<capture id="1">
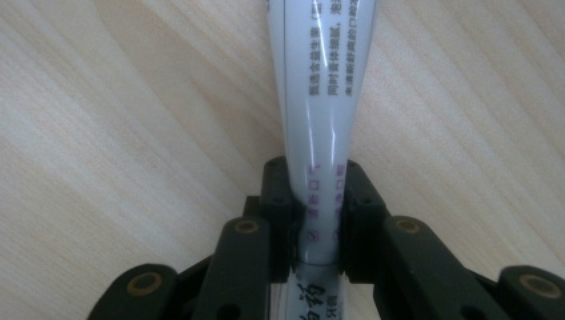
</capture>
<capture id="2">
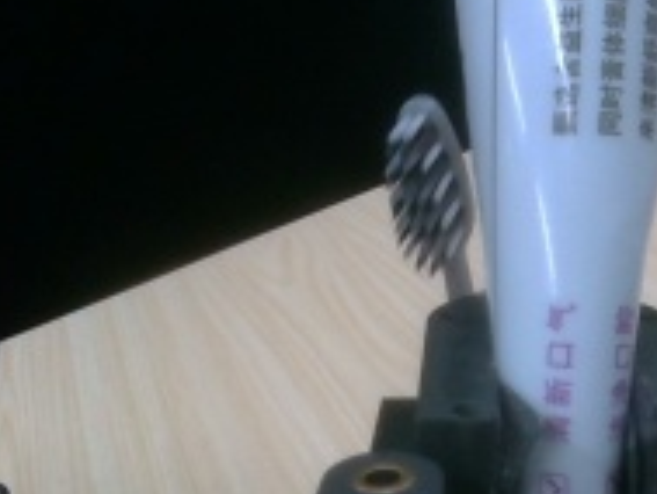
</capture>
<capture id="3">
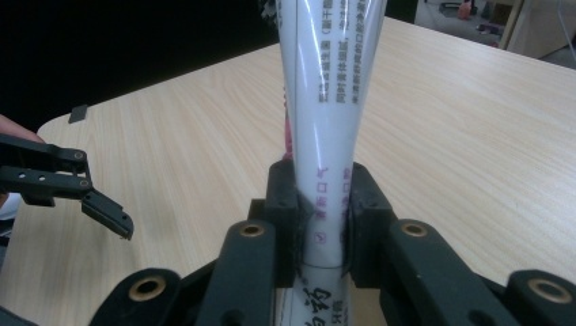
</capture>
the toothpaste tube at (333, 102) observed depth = 73mm.
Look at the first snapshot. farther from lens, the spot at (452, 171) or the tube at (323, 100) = The spot at (452, 171).
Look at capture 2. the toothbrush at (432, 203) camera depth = 135mm.
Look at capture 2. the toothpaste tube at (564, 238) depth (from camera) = 71mm.
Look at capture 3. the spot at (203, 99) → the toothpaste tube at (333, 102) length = 357mm.
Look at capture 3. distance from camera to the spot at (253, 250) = 63mm.
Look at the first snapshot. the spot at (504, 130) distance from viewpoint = 107mm.
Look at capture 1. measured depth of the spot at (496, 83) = 102mm.
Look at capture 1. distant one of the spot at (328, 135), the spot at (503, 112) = The spot at (503, 112).
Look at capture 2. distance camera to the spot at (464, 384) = 77mm.
